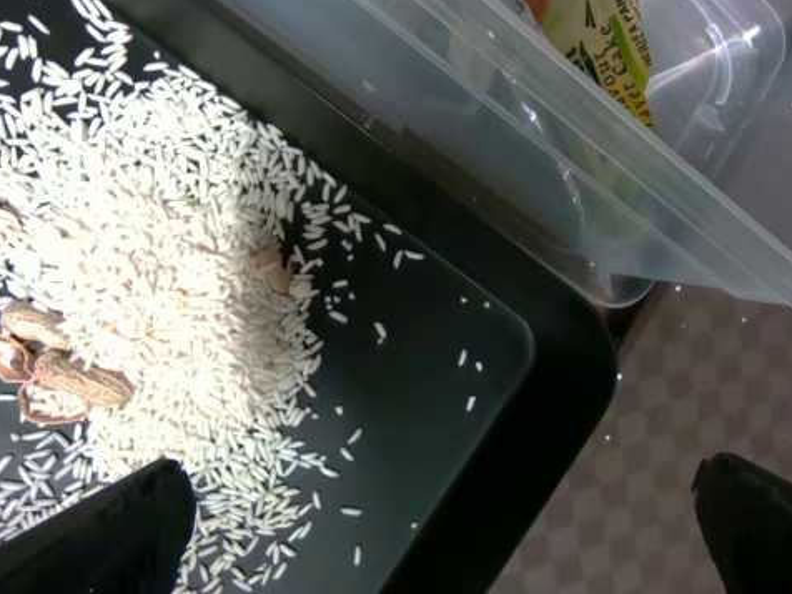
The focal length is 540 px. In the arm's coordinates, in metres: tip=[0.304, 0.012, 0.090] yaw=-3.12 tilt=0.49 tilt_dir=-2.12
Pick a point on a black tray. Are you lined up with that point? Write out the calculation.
Black tray: pixel (569, 386)
Spot straight below the gripper: (358, 376)
Gap right in the picture ≈ 0.072 m
Gap up in the picture ≈ -0.003 m
Picture right, in the arm's axes = (cos(yaw), sin(yaw)) = (cos(-3.12), sin(-3.12)) = (-1.000, -0.022)
Picture up, in the arm's axes = (-sin(yaw), cos(yaw)) = (0.022, -1.000)
Move = gap right × picture right + gap up × picture up = 0.072 × (-1.000, -0.022) + (-0.003) × (0.022, -1.000) = (-0.072, 0.001) m
Goal = tip + move = (0.304, 0.012) + (-0.072, 0.001) = (0.232, 0.013) m
Length of the move = √((-0.072)² + 0.001²) = 0.072 m
Lined up (within 0.02 m)? 0.072 ≥ 0.02, so no
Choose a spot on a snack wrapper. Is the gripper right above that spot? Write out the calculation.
Snack wrapper: pixel (611, 64)
Spot straight below the gripper: (358, 376)
Gap right in the picture ≈ 0.080 m
Gap up in the picture ≈ 0.108 m
Picture right, in the arm's axes = (cos(yaw), sin(yaw)) = (cos(-3.12), sin(-3.12)) = (-1.000, -0.022)
Picture up, in the arm's axes = (-sin(yaw), cos(yaw)) = (0.022, -1.000)
Move = gap right × picture right + gap up × picture up = 0.080 × (-1.000, -0.022) + 0.108 × (0.022, -1.000) = (-0.078, -0.110) m
Goal = tip + move = (0.304, 0.012) + (-0.078, -0.110) = (0.226, -0.098) m
Length of the move = √((-0.078)² + (-0.110)²) = 0.135 m
Lined up (within 0.02 m)? 0.135 ≥ 0.02, so no
